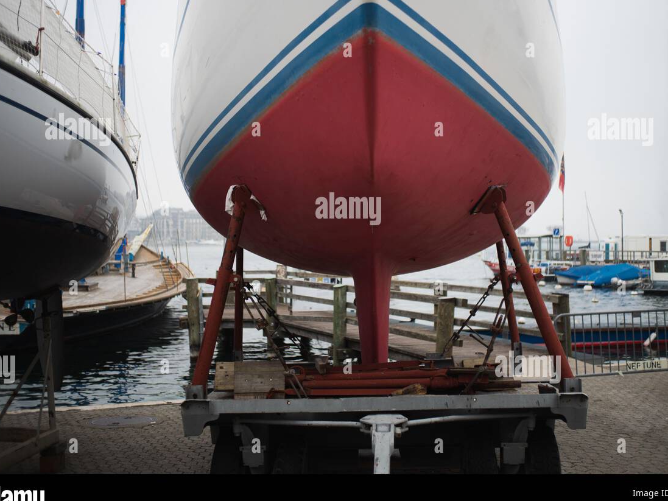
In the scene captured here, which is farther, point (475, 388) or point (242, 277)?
point (242, 277)

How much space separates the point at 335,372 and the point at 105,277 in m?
23.6

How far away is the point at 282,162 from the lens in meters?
3.22

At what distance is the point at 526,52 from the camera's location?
3.30m

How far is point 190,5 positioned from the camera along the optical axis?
12.5 ft

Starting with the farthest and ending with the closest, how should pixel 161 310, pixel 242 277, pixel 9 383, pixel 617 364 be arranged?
1. pixel 161 310
2. pixel 9 383
3. pixel 617 364
4. pixel 242 277

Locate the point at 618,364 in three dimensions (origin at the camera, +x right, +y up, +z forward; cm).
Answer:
(482, -193, 933)

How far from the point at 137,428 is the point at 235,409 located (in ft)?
13.6

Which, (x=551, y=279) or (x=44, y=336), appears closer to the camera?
(x=44, y=336)

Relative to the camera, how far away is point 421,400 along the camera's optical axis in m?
2.90

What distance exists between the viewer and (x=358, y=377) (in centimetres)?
350

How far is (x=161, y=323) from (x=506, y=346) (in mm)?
14923

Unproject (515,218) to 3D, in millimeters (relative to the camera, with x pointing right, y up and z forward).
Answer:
(1488, 260, 4505)

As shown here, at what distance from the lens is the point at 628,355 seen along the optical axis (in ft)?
50.4

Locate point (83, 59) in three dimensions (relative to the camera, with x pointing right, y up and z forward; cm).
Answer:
(-264, 202, 587)

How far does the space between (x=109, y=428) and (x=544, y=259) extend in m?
60.5

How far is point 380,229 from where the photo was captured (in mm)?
3602

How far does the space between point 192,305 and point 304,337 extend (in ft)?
10.1

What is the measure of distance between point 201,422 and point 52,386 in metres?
2.75

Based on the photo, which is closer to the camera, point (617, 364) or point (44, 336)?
point (44, 336)

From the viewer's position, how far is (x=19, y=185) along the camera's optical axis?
400cm

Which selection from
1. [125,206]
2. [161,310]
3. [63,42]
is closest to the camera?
[63,42]

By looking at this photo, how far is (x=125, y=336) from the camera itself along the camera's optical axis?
1798cm
